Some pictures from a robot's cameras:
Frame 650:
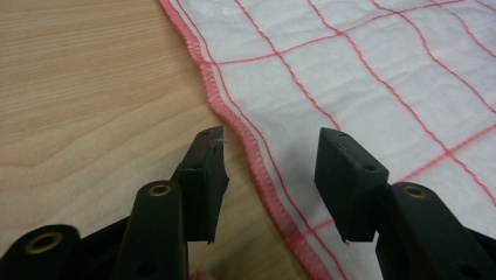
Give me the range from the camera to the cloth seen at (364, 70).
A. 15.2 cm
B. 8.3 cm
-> A
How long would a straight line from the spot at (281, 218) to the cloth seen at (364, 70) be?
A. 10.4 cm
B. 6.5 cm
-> A
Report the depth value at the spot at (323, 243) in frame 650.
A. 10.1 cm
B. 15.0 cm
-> A
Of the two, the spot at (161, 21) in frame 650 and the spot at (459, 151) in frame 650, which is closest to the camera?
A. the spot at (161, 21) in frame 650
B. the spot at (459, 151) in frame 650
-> B
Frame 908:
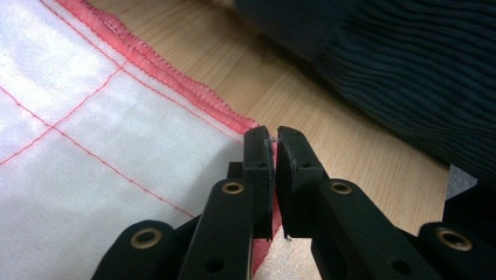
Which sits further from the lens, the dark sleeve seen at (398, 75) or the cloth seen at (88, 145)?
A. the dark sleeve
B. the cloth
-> A
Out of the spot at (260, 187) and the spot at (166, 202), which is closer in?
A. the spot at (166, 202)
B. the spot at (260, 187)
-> B
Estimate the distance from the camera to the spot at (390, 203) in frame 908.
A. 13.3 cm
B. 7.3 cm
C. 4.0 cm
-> A
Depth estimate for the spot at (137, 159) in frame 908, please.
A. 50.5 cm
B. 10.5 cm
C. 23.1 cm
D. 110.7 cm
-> B
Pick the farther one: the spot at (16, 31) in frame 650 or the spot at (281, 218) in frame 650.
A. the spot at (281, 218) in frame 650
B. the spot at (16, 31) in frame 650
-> B
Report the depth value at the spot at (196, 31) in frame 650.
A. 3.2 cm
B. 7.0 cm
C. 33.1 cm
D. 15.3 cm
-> D
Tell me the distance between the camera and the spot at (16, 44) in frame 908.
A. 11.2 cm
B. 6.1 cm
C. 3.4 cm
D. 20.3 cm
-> A
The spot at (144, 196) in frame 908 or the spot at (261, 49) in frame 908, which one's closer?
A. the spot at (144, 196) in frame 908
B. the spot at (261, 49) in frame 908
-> A
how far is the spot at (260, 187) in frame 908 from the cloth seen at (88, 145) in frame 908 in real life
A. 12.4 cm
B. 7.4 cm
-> B
